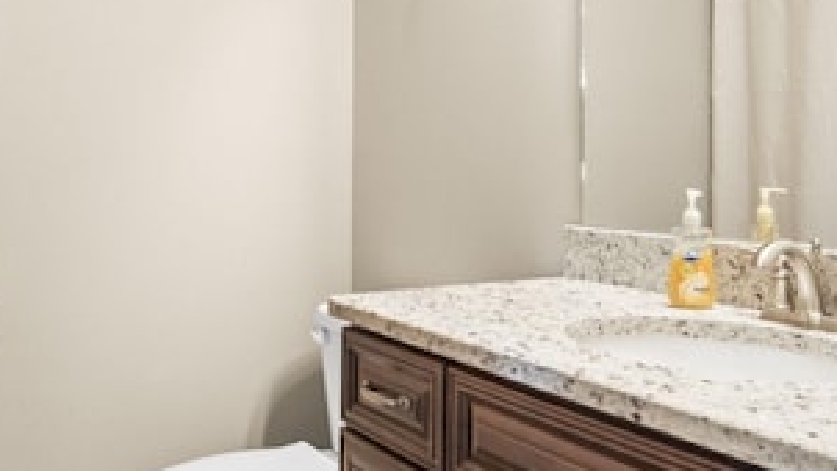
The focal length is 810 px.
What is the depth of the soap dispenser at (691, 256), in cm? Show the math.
Edge pixels: (691, 188), (691, 310)
True size ≈ 20.5 cm
Size in pixels = 310 - 188 = 122 px
Depth = focal length × true size / size in pixels = 810 × 20.5 / 122 = 136.1 cm
